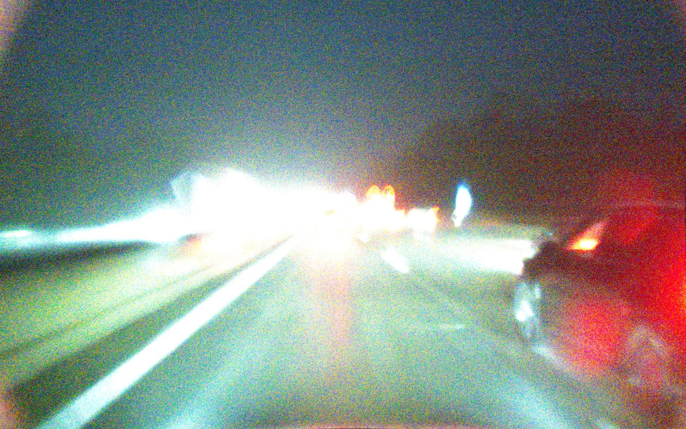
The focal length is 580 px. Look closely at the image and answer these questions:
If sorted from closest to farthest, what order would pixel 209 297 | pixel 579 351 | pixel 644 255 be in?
pixel 644 255 → pixel 579 351 → pixel 209 297

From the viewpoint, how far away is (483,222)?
6543 centimetres

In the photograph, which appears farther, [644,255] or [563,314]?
[563,314]

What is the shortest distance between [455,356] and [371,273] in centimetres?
796

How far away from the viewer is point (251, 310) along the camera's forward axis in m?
9.02

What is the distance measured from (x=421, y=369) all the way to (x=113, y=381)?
291 centimetres

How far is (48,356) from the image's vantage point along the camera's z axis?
5568 mm

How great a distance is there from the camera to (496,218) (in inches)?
2557

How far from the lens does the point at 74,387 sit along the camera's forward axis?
5.06m

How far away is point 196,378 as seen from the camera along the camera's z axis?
5538mm

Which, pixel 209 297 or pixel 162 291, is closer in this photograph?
pixel 162 291

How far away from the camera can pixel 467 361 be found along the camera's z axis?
6023mm

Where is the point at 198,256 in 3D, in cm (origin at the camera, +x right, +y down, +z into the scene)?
(-319, 92, 1225)

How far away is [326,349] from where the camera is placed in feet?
21.4

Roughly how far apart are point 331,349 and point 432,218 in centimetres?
4089

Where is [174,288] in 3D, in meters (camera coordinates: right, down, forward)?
(-3.02, 1.29, 10.03)

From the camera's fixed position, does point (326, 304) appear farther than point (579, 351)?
Yes

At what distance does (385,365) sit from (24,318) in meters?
3.48

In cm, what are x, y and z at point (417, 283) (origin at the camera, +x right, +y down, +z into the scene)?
(146, 147, 1229)

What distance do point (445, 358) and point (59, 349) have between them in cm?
395

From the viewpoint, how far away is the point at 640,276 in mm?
4643

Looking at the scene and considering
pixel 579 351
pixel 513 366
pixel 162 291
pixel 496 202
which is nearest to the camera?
pixel 579 351

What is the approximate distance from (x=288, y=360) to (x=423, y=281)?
7.33 meters
